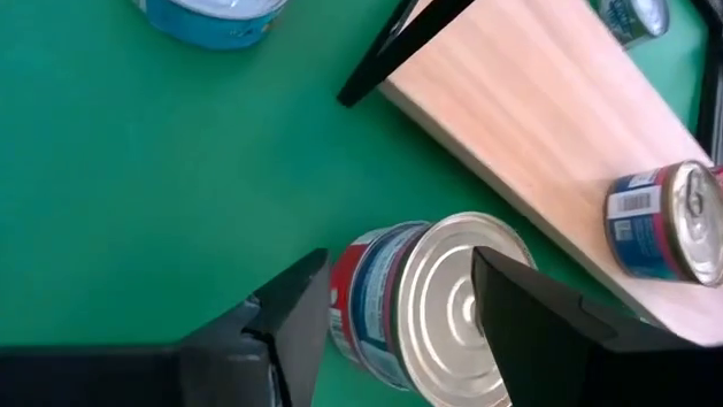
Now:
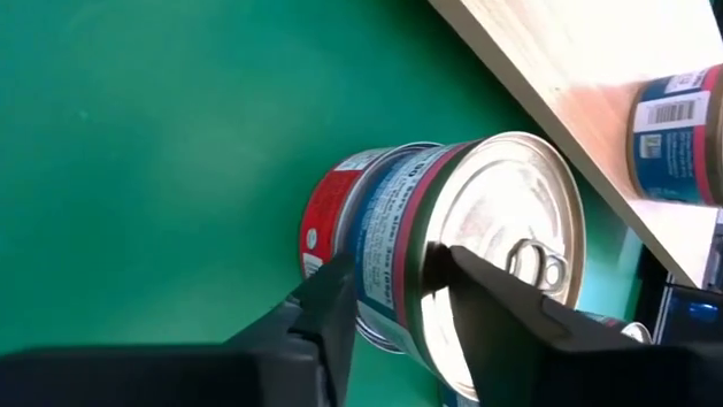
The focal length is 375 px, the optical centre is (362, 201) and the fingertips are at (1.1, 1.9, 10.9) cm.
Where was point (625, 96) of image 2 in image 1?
[598, 189]
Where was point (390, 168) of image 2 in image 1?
[385, 241]
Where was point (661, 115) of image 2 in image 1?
[627, 205]
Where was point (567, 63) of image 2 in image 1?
[537, 166]
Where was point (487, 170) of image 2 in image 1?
[450, 240]
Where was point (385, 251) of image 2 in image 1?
[378, 298]
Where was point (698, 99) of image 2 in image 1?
[653, 191]
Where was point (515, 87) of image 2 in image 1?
[493, 183]
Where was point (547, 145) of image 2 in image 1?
[498, 223]
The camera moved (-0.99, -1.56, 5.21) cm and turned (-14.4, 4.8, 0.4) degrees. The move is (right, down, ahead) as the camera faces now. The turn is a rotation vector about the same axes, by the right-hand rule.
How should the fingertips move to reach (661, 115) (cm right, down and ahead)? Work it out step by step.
In image 1: (627, 205)
Lens distortion: small
Corrected for the turn = (627, 205) rotated by (14.4, -4.8, -0.4) degrees = (589, 110)
Disparity in x = 589 - 661 = -72 px
Pixels from centre = 589 - 362 = 227 px
Depth = (focal length * move right - pixels from centre * move ahead) / disparity = (375 * (-0.99) - 227 * 5.21) / (-72) = (-371.25 - 1182.67) / (-72) = -1553.92 / (-72) = 21.6 cm
Right of the camera ≈ 17.5 cm
Down from the camera ≈ -5.0 cm
Offset = (right, down, depth) - fingertips = (17.5, -5.0, 21.6) - (1.1, 1.9, 10.9) = (16.4, -6.9, 10.7) cm
Between the fingers? no
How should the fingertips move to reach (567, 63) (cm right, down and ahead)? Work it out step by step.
In image 1: (537, 166)
Lens distortion: small
Corrected for the turn = (537, 166) rotated by (14.4, -4.8, -0.4) degrees = (508, 68)
Disparity in x = 508 - 567 = -59 px
Pixels from centre = 508 - 362 = 146 px
Depth = (focal length * move right - pixels from centre * move ahead) / disparity = (375 * (-0.99) - 146 * 5.21) / (-59) = (-371.25 - 760.66) / (-59) = -1131.91 / (-59) = 19.2 cm
Right of the camera = (x - centre x) * depth / focal length = (567 - 362) * 19.2 / 375 = 10.5 cm
Down from the camera = (y - centre y) * depth / focal length = (63 - 201) * 19.2 / 375 = -7.1 cm
Offset = (right, down, depth) - fingertips = (10.5, -7.1, 19.2) - (1.1, 1.9, 10.9) = (9.4, -9.0, 8.3) cm
Between the fingers? no
